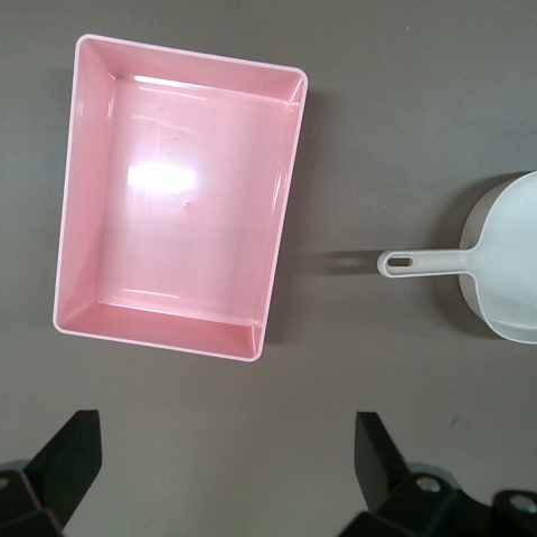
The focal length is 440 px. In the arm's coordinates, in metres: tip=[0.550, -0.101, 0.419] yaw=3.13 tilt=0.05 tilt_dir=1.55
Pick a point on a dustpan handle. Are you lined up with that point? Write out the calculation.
Dustpan handle: pixel (454, 263)
Spot straight below the gripper: (247, 276)
Offset right in the image ≈ 0.251 m
Offset up in the image ≈ 0.019 m
Image right, in the arm's axes = (cos(yaw), sin(yaw)) = (cos(3.13), sin(3.13)) = (-1.000, 0.012)
Image up, in the arm's axes = (-sin(yaw), cos(yaw)) = (-0.012, -1.000)
Move = offset right × image right + offset up × image up = 0.251 × (-1.000, 0.012) + 0.019 × (-0.012, -1.000) = (-0.251, -0.016) m
Target = tip + move = (0.550, -0.101) + (-0.251, -0.016) = (0.299, -0.117) m
Distance to move = √((-0.251)² + (-0.016)²) = 0.252 m
Lined up (within 0.02 m)? 0.252 ≥ 0.02, so no
